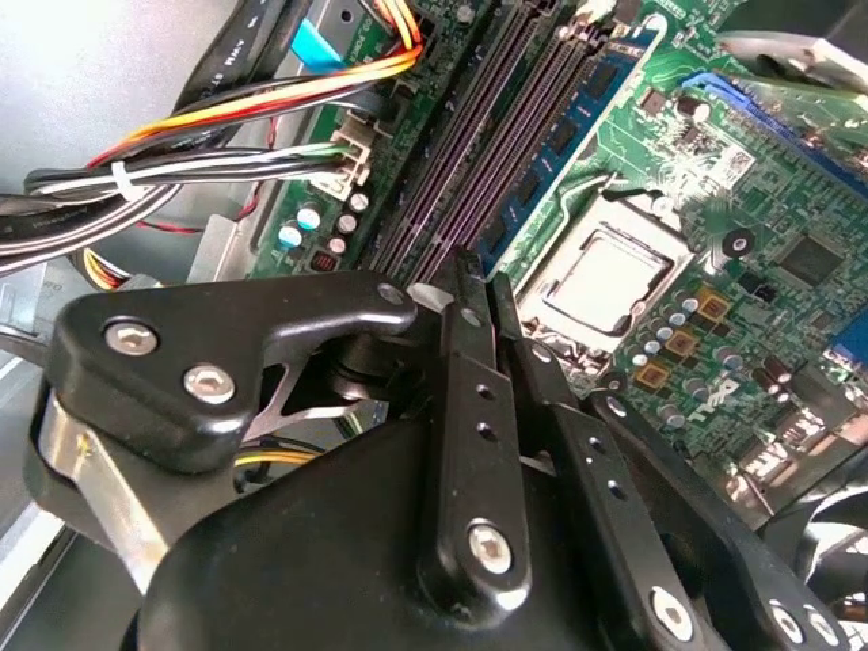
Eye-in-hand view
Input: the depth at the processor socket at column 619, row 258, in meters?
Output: 0.196 m
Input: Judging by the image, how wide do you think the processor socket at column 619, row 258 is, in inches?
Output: 2.2 in
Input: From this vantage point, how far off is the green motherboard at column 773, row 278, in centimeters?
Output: 20.8 cm
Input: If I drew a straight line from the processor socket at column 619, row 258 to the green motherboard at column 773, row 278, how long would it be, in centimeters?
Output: 6.6 cm
